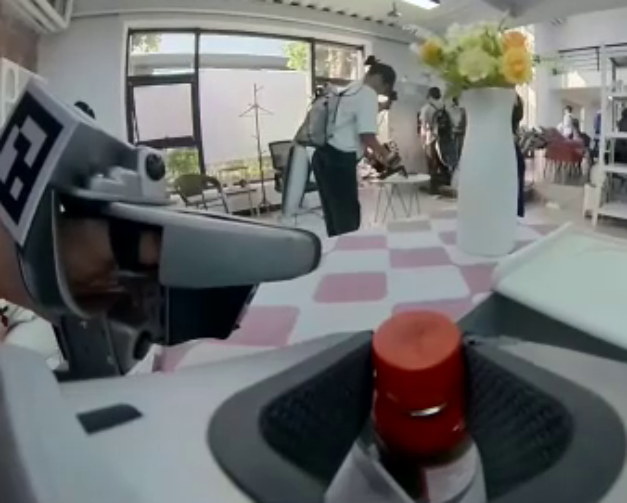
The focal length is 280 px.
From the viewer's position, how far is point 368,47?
3760 mm

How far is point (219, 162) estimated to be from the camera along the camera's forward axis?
4.032 m

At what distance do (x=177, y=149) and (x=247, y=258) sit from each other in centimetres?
439.9

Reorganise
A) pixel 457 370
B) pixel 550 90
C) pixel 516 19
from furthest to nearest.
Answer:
pixel 550 90 > pixel 516 19 > pixel 457 370

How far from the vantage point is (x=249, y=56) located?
3598mm

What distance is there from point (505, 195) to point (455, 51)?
0.218 m

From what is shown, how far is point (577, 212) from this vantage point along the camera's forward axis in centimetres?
237.3

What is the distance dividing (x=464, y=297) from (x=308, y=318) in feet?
0.543

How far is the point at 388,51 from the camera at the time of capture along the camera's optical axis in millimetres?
3794

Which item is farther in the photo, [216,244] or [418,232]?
[418,232]

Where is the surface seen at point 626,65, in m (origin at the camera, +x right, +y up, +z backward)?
(3.265, 1.952, -1.313)

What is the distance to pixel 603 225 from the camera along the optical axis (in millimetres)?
1915

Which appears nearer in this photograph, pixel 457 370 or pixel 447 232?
pixel 457 370

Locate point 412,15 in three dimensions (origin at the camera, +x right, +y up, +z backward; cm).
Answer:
(126.2, 358.4, -314.9)

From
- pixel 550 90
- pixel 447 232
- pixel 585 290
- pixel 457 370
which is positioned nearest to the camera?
pixel 457 370

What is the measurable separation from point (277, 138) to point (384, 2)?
8.398ft

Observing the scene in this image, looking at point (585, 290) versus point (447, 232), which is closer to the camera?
point (585, 290)

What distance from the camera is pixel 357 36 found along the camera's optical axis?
3.712 meters

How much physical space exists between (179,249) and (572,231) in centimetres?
31.1

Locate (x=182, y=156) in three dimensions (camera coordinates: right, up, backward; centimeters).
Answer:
(-190.3, 123.8, -392.2)

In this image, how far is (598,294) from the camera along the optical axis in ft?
0.389

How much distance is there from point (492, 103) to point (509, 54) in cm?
7.5

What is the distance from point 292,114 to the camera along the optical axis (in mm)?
4073
